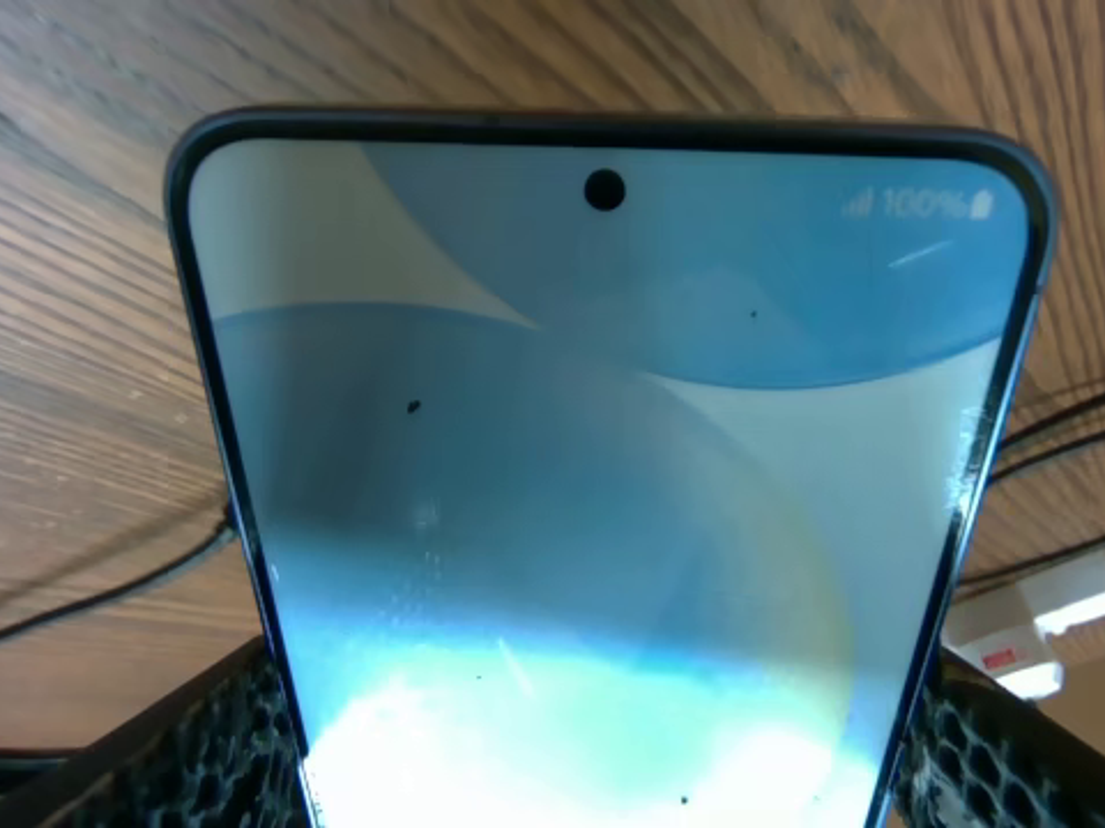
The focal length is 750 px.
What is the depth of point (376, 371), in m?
0.070
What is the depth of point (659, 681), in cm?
8.6
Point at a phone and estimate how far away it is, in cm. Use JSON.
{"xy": [613, 348], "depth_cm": 6.9}
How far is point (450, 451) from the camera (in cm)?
7.4
